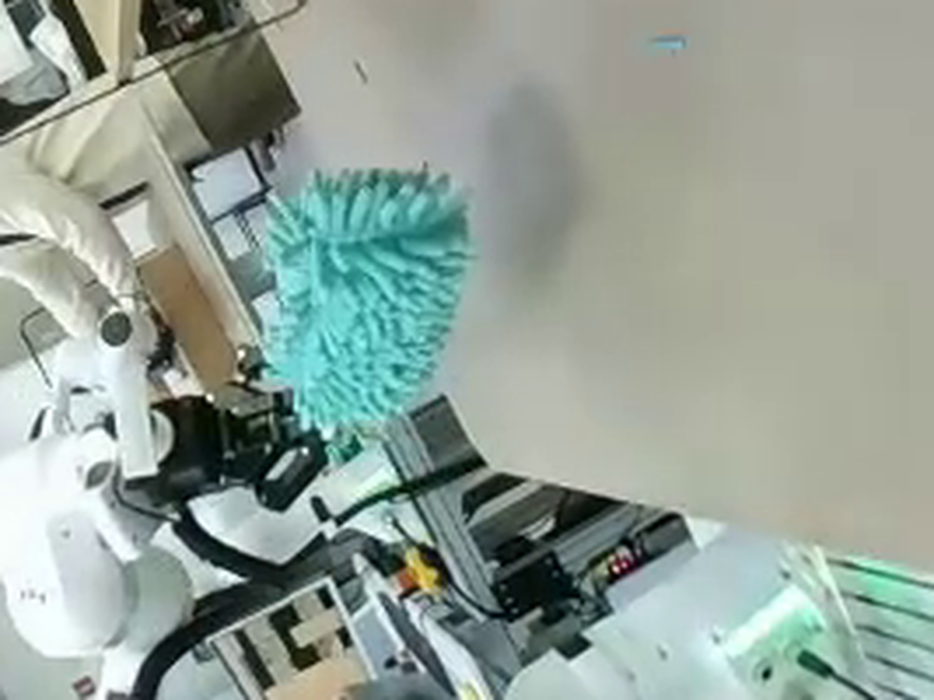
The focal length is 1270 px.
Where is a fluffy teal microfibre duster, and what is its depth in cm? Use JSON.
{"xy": [372, 243], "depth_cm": 68.0}
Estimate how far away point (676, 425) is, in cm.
70.6
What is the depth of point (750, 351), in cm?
57.5
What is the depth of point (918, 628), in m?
0.861
